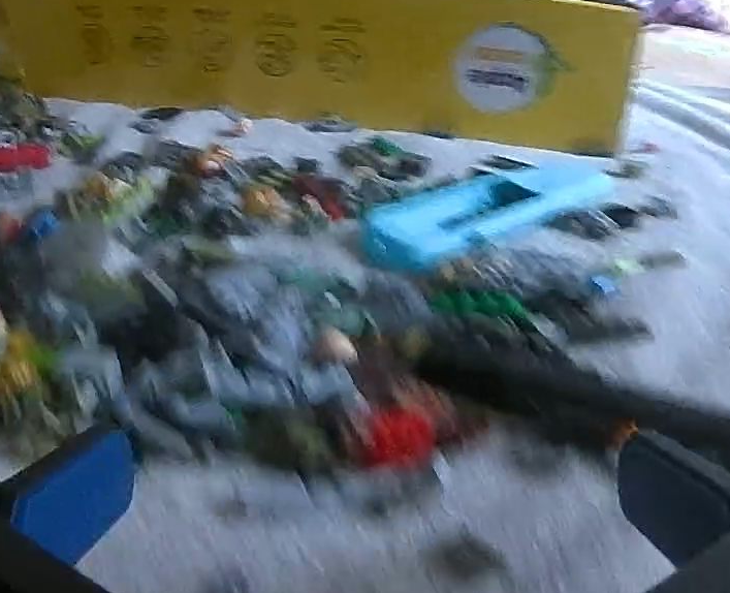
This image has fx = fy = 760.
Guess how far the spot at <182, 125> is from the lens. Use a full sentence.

Looking through the camera, the spot at <182, 125> is about 41.9 centimetres away.

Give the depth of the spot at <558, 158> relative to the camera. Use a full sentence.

Looking through the camera, the spot at <558, 158> is about 44.3 centimetres away.

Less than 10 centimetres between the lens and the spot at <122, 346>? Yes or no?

No

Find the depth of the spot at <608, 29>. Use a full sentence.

The spot at <608, 29> sits 41.7 centimetres from the camera.

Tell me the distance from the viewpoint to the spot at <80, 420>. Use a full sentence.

The distance from the camera to the spot at <80, 420> comes out to 19.9 centimetres.

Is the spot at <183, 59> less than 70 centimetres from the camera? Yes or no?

Yes

